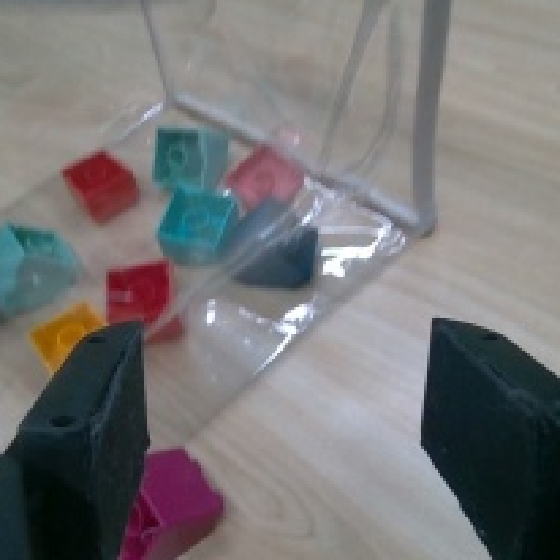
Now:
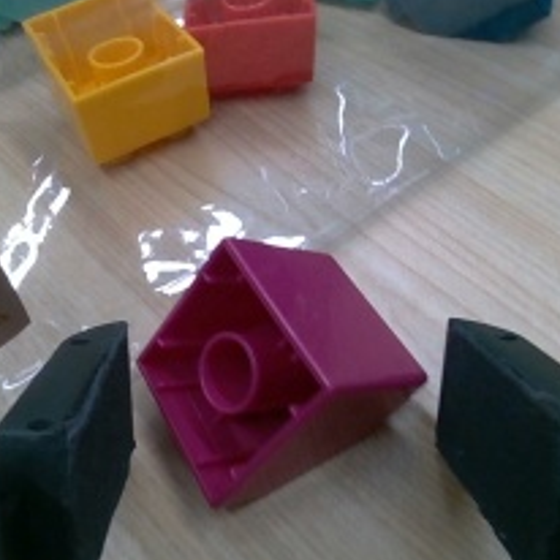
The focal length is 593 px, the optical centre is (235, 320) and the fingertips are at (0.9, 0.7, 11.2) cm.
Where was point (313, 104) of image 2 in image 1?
[188, 343]
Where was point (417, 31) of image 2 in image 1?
[244, 284]
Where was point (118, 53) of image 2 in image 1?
[73, 336]
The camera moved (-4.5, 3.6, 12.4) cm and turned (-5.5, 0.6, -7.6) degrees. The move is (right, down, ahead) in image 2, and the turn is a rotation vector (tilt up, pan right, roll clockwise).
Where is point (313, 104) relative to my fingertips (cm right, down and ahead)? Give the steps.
Match in image 1: (188, 343)
Lens distortion: small
Without the rotation = (188, 343) rotated by (5.5, -0.6, 7.6) degrees = (183, 279)
Disparity in y = 279 - 104 = 175 px
Pixels from centre = 279 - 320 = -41 px
Depth = (focal length × move down - pixels from centre × move ahead) / disparity = (593 × 3.6 - (-41) × 12.4) / 175 = (2134.8 - (-508.4)) / 175 = 2643.2 / 175 = 15.1 cm
Right of the camera = (x - centre x) × depth / focal length = (313 - 235) × 15.1 / 593 = 2.0 cm
Down from the camera = (y - centre y) × depth / focal length = (104 - 320) × 15.1 / 593 = -5.5 cm
Offset = (right, down, depth) - fingertips = (2.0, -5.5, 15.1) - (0.9, 0.7, 11.2) = (1.1, -6.2, 3.9) cm
Between the fingers? no
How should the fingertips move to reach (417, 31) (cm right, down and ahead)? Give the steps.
Match in image 1: (244, 284)
Lens distortion: small
Without the rotation = (244, 284) rotated by (5.5, -0.6, 7.6) degrees = (246, 228)
Disparity in y = 228 - 31 = 197 px
Pixels from centre = 228 - 320 = -92 px
Depth = (focal length × move down - pixels from centre × move ahead) / disparity = (593 × 3.6 - (-92) × 12.4) / 197 = (2134.8 - (-1140.8)) / 197 = 3275.6 / 197 = 16.6 cm
Right of the camera = (x - centre x) × depth / focal length = (417 - 235) × 16.6 / 593 = 5.1 cm
Down from the camera = (y - centre y) × depth / focal length = (31 - 320) × 16.6 / 593 = -8.1 cm
Offset = (right, down, depth) - fingertips = (5.1, -8.1, 16.6) - (0.9, 0.7, 11.2) = (4.2, -8.8, 5.4) cm
Between the fingers? no
